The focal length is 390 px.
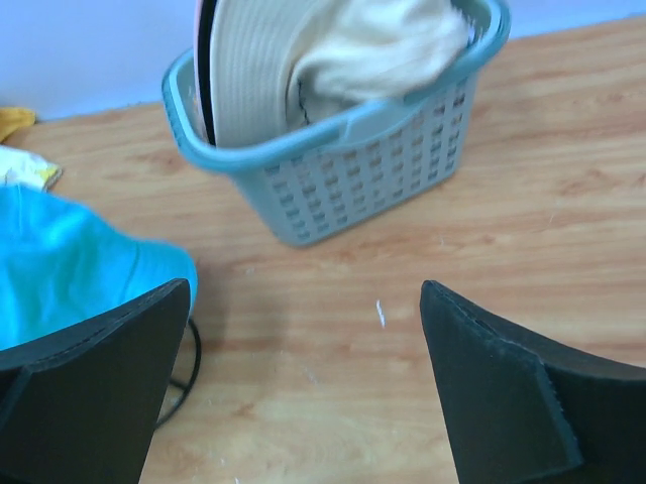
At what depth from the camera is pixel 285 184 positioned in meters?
0.341

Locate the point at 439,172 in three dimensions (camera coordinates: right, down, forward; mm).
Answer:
(131, -73, 428)

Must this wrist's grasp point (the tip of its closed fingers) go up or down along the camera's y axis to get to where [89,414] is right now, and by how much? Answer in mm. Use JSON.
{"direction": "down", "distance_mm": 19}

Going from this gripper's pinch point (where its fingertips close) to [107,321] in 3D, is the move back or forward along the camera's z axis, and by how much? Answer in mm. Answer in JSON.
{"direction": "back", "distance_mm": 49}

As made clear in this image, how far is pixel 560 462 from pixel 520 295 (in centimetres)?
33.1

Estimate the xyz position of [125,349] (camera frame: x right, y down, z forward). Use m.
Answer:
(-0.051, 0.029, 0.102)

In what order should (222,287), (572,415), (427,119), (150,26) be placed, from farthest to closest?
(150,26)
(222,287)
(427,119)
(572,415)

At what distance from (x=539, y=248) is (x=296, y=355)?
0.856ft

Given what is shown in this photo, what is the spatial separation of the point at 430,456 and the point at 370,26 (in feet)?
1.081

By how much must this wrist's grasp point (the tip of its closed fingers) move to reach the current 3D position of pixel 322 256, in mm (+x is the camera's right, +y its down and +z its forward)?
(9, 0, 287)

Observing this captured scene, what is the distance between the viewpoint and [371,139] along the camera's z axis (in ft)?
1.058

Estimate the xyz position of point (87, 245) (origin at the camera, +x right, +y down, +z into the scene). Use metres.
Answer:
(-0.163, 0.004, 0.273)

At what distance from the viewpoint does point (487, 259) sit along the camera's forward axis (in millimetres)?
390

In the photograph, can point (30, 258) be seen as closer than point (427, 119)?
Yes

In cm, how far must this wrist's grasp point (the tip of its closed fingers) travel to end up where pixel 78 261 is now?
19.2

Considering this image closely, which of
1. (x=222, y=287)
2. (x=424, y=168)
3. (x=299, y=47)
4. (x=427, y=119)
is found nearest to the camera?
(x=299, y=47)

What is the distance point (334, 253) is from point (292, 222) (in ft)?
0.221

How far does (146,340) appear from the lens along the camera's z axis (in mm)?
114

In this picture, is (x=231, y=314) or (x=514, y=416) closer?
(x=514, y=416)

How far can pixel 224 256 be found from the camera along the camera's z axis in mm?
467

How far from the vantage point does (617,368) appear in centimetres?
6.9

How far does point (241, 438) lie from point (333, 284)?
0.169 metres

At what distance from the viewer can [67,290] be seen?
0.250 metres

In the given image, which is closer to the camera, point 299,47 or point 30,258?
point 30,258

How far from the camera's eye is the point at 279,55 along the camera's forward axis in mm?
316

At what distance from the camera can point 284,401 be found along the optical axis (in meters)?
0.361

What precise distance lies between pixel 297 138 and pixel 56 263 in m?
0.184
